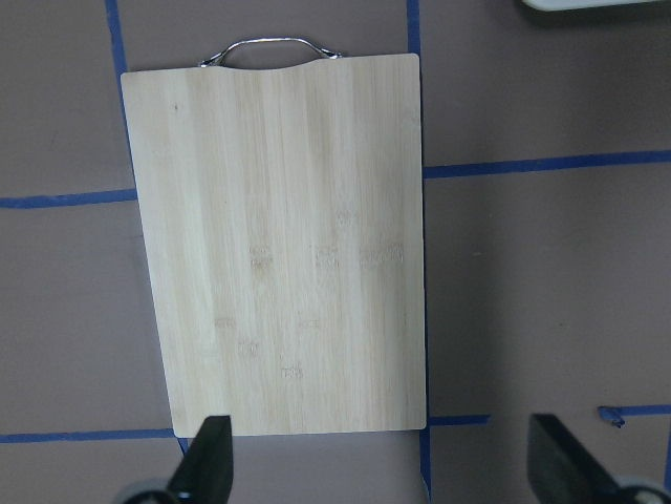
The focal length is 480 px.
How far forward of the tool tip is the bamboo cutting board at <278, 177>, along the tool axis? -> roughly 25.3 centimetres
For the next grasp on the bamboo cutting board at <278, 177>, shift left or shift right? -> left
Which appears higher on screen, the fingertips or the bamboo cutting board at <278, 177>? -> the bamboo cutting board at <278, 177>
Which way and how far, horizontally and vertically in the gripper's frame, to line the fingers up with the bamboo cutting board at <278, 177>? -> left 6.2 centimetres and up 9.4 centimetres
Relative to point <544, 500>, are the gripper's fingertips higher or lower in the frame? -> higher
